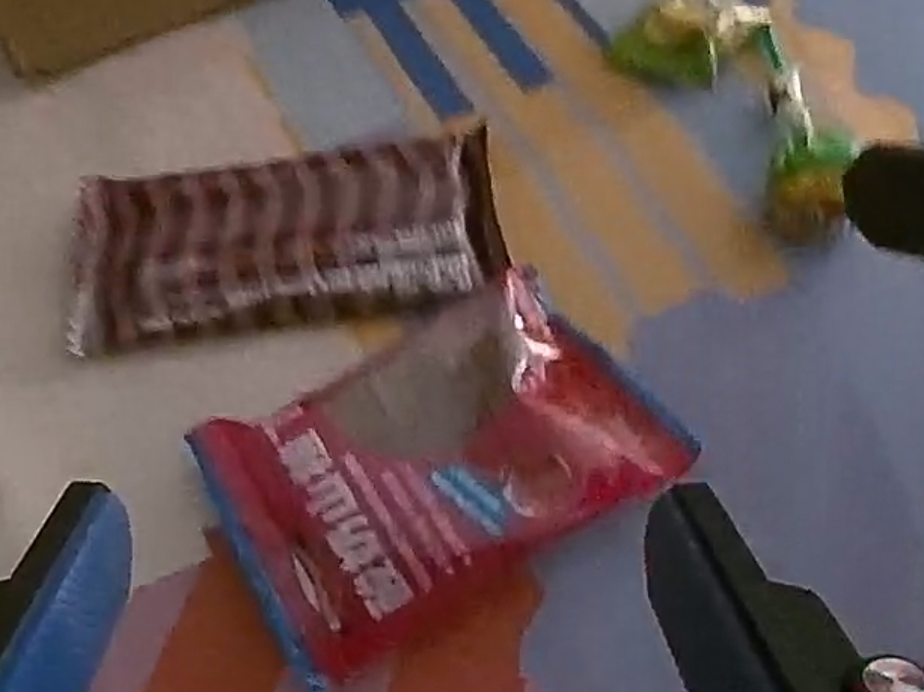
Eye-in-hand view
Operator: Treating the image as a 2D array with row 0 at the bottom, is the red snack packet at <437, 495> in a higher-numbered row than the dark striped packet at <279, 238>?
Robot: no
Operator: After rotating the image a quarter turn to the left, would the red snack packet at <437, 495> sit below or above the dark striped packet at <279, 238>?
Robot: above
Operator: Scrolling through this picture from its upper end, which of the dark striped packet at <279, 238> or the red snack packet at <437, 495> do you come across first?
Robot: the dark striped packet
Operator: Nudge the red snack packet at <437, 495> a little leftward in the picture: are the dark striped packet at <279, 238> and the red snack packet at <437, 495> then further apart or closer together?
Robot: closer together
